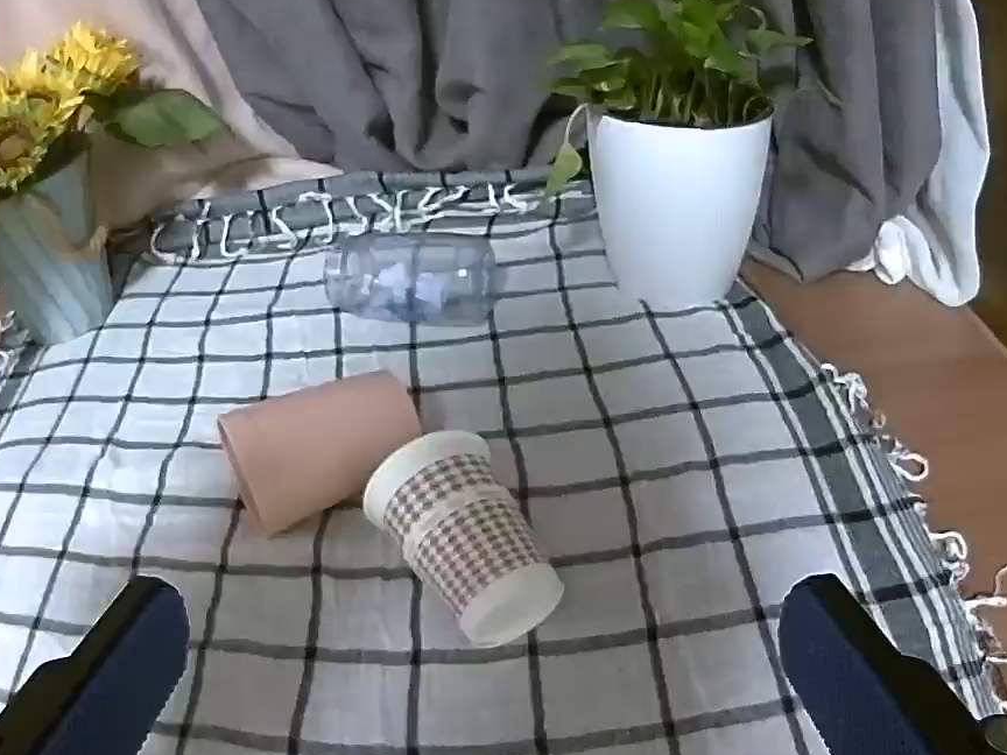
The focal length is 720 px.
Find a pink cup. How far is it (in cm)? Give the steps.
Position in the image: (324, 446)
Edge pixels: (306, 388), (344, 499)
Apparent size = √((344 - 306)² + (499 - 388)²) = 117 px
Actual size ≈ 6.6 cm
Distance from the camera = focal length · actual size / apparent size = 720 · 6.6 / 117 = 40.6 cm
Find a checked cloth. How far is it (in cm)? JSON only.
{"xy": [473, 741], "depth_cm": 29.5}
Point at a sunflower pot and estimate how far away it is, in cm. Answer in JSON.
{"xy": [54, 263], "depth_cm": 54.7}
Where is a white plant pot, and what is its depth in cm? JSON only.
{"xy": [683, 211], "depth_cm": 48.9}
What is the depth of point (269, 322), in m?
0.579
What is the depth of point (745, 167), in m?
0.470
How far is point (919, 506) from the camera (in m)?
0.358
